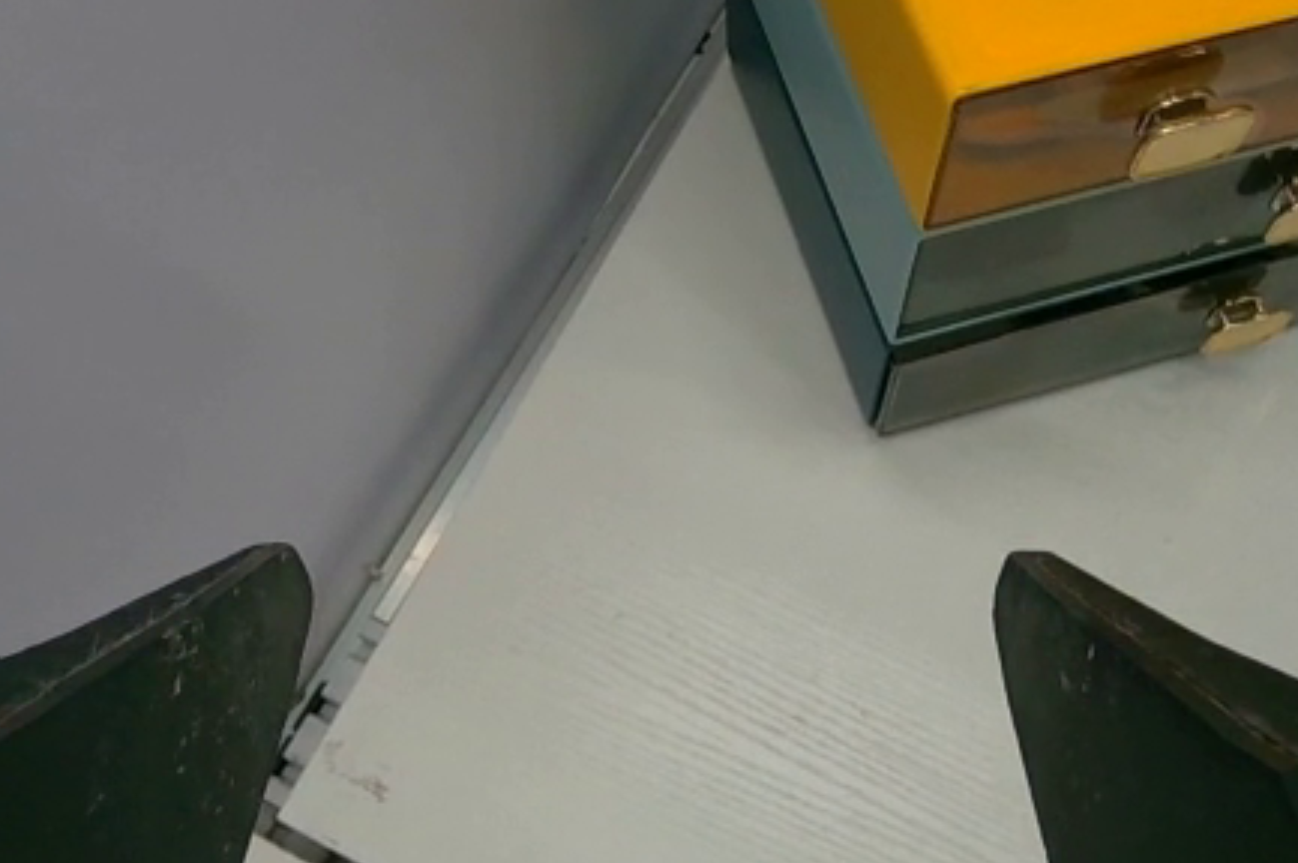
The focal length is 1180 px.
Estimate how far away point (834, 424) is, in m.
0.544
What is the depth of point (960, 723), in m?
0.485
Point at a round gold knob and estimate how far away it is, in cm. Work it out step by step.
Location: (1242, 325)
Opposite edges: (1210, 331), (1289, 311)
Apparent size = sqrt((1289 - 1210)^2 + (331 - 311)^2) = 81 px
Real size: about 3.5 cm
Depth = focal length * real size / apparent size = 1180 * 3.5 / 81 = 51.0 cm
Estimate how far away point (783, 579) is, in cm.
51.4
